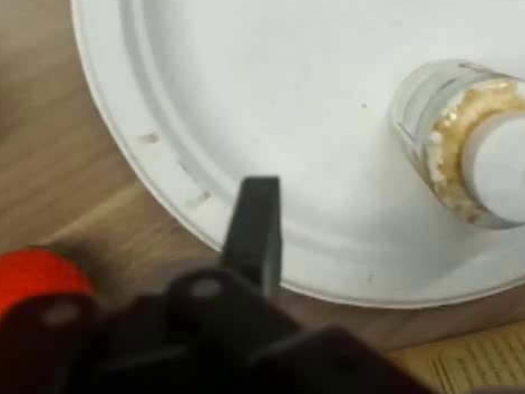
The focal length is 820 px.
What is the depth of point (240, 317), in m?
0.11
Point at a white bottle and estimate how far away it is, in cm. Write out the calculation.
Location: (480, 125)
Edge pixels: (457, 217), (504, 75)
Size in pixels = sqrt((504 - 457)**2 + (217 - 75)**2) = 150 px
Actual size ~ 3.9 cm
Distance from the camera = focal length * actual size / size in pixels = 820 * 3.9 / 150 = 21.3 cm
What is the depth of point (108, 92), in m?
0.27
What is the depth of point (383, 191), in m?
0.29
